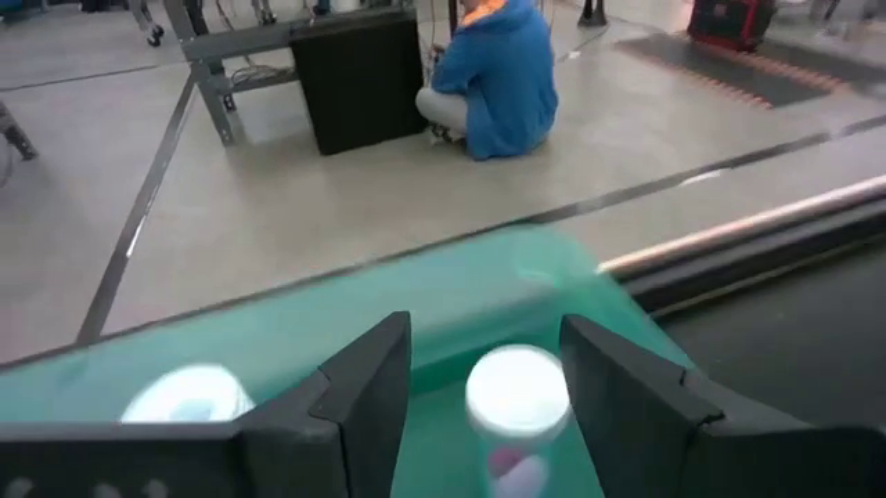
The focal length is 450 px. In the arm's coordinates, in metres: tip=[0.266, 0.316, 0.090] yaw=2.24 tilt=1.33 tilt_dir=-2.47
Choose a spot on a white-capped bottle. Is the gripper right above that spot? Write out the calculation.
White-capped bottle: pixel (515, 394)
Spot straight below the gripper: (487, 370)
Gap right in the picture ≈ 0.006 m
Gap up in the picture ≈ -0.006 m
Picture right, in the arm's axes = (cos(yaw), sin(yaw)) = (cos(2.24), sin(2.24)) = (-0.620, 0.784)
Picture up, in the arm's axes = (-sin(yaw), cos(yaw)) = (-0.784, -0.620)
Move = gap right × picture right + gap up × picture up = 0.006 × (-0.620, 0.784) + (-0.006) × (-0.784, -0.620) = (0.001, 0.008) m
Target = tip + move = (0.266, 0.316) + (0.001, 0.008) = (0.267, 0.324) m
Distance to move = √(0.001² + 0.008²) = 0.008 m
Lined up (within 0.02 m)? 0.008 < 0.02, so yes
